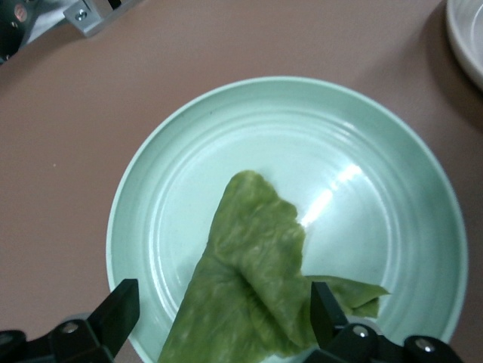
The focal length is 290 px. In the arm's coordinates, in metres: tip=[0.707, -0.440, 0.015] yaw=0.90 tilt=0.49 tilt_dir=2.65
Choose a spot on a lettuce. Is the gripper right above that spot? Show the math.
Lettuce: pixel (252, 287)
Spot straight below the gripper: (225, 295)
Gap right in the picture ≈ 0.015 m
Gap up in the picture ≈ 0.004 m
Picture right, in the arm's axes = (cos(yaw), sin(yaw)) = (cos(0.90), sin(0.90)) = (0.622, 0.783)
Picture up, in the arm's axes = (-sin(yaw), cos(yaw)) = (-0.783, 0.622)
Move = gap right × picture right + gap up × picture up = 0.015 × (0.622, 0.783) + 0.004 × (-0.783, 0.622) = (0.006, 0.014) m
Target = tip + move = (0.707, -0.440) + (0.006, 0.014) = (0.713, -0.426) m
Length of the move = √(0.006² + 0.014²) = 0.015 m
Lined up (within 0.02 m)? 0.015 < 0.02, so yes
